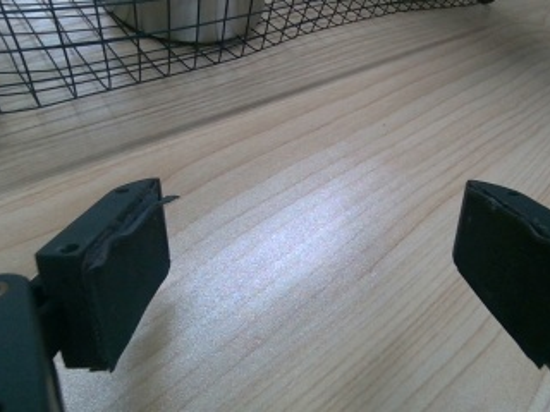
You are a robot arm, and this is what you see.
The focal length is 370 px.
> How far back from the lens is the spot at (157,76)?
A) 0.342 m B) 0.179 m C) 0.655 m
B) 0.179 m
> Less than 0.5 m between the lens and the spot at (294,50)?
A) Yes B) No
A) Yes
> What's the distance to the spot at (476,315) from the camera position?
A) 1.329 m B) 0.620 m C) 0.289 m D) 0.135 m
D) 0.135 m
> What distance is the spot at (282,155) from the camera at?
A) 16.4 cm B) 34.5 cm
A) 16.4 cm
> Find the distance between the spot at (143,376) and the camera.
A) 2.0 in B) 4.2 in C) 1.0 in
B) 4.2 in
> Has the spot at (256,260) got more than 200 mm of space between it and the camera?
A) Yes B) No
B) No
